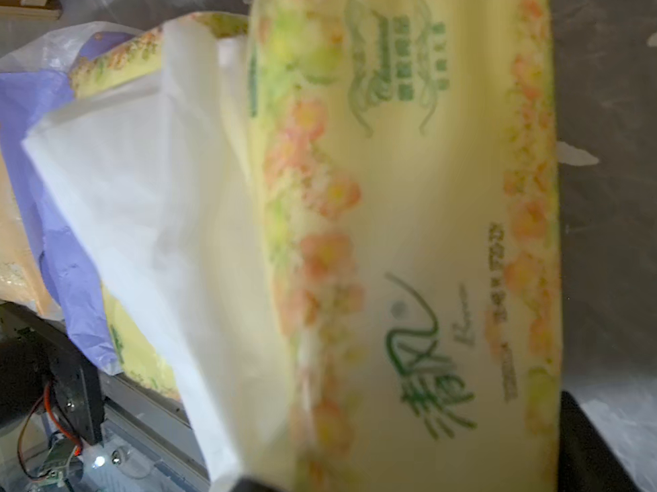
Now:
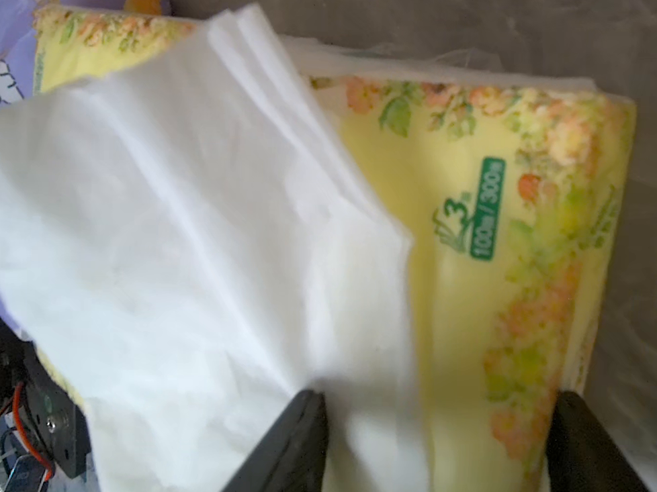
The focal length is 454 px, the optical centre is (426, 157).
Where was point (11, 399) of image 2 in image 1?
[43, 396]
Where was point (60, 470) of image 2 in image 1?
[85, 443]
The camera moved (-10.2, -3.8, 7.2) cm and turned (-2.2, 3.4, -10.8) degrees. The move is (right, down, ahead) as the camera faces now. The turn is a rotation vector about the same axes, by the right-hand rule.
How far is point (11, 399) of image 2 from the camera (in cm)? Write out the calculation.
Same point in image 1: (43, 396)
Lens distortion: small, but non-square pixels can throw off triangulation
Depth ≈ 28.5 cm
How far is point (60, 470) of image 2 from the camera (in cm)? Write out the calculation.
Same point in image 1: (85, 443)
Lens distortion: small, but non-square pixels can throw off triangulation
Depth ≈ 27.7 cm
